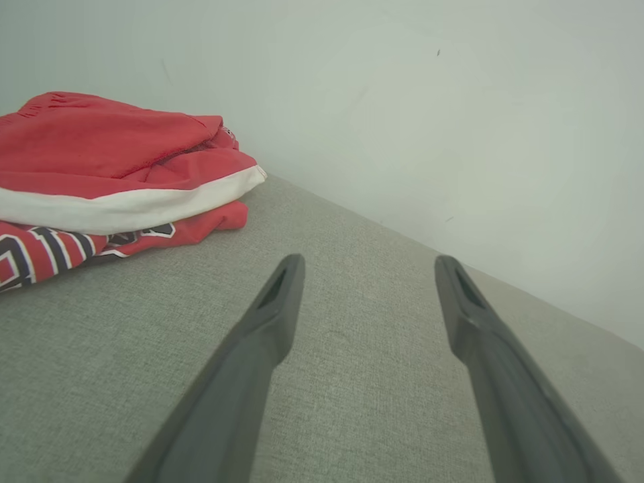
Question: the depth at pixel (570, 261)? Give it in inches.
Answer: 25.3 inches

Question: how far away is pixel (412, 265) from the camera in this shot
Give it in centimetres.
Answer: 40.0 centimetres

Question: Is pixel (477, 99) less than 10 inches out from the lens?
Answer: No

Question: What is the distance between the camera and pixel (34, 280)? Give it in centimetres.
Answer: 19.6 centimetres

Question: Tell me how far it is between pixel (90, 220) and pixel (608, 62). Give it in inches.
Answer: 28.4 inches

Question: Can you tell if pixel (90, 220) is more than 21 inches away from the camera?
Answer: No

